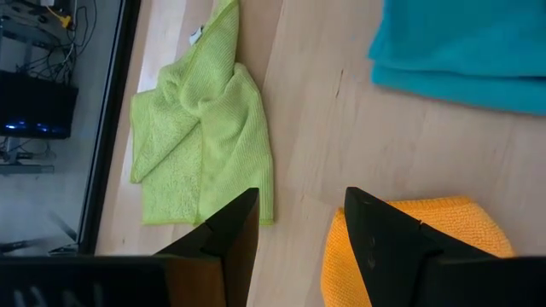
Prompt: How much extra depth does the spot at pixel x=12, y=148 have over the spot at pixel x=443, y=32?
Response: Close to 237.3 cm.

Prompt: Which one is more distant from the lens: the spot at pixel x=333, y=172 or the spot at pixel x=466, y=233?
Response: The spot at pixel x=333, y=172 is further.

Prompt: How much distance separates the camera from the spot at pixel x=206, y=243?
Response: 6.4 cm from the camera.

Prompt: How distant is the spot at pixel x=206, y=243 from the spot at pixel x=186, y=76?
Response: About 24.3 cm, straight-line.

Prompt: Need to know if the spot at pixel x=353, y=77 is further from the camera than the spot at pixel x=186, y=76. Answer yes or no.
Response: no

